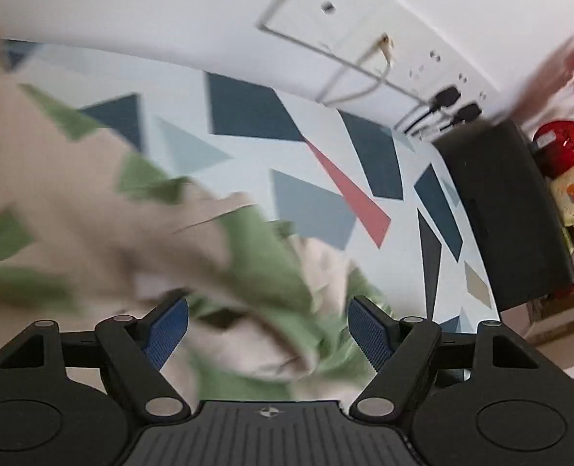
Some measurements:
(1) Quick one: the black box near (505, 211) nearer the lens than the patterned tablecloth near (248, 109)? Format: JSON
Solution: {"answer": false}
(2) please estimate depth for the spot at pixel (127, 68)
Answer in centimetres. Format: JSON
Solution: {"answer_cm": 25.0}
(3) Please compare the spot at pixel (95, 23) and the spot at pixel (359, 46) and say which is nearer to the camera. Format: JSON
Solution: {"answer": "spot at pixel (95, 23)"}
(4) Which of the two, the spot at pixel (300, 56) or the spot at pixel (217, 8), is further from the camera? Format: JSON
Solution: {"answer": "spot at pixel (300, 56)"}
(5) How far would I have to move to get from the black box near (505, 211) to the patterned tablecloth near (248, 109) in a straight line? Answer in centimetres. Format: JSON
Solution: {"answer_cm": 44.1}
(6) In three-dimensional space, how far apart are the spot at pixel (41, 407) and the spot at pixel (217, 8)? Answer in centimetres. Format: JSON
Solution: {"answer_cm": 30.0}
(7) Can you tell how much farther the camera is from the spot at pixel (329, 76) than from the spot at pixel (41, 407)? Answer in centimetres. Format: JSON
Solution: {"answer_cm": 32.2}
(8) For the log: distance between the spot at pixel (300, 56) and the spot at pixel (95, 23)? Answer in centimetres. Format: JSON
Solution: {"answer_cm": 20.1}
